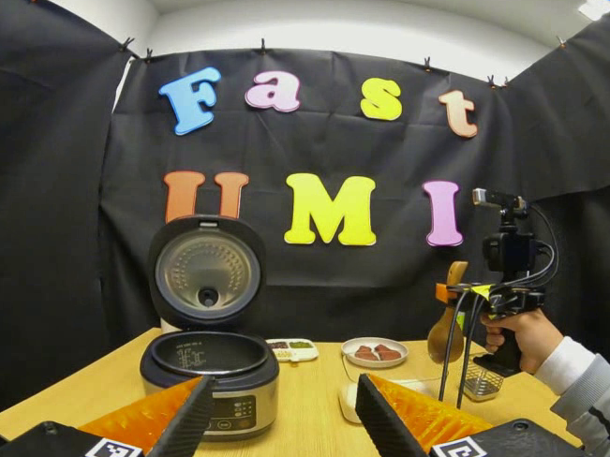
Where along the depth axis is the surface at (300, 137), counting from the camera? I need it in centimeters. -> 111.6
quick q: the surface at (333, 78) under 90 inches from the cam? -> yes
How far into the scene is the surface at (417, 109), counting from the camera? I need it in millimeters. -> 1183
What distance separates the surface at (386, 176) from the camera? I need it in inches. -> 44.7
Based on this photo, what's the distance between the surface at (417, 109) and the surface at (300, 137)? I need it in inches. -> 22.3
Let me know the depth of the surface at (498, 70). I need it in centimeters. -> 127.3
